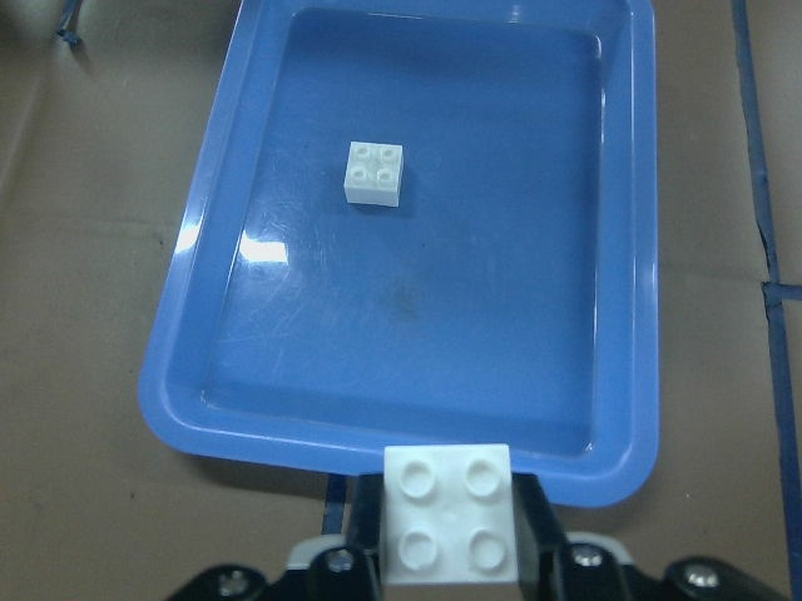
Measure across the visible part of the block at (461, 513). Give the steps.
Actual size ≈ 3.1 cm
Endpoints: (384, 515), (513, 513)
Size in the image = √((513 - 384)² + (515 - 513)²) = 129 px
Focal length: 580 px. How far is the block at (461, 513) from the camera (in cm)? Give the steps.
Distance = focal length · actual size / size in the image = 580 · 3.1 / 129 = 13.9 cm
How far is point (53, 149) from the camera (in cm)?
37.9
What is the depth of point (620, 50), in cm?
37.7
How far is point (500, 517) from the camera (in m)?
0.137
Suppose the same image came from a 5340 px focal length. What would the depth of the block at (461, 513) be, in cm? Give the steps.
Distance = focal length · actual size / size in the image = 5340 · 3.1 / 129 = 128.3 cm
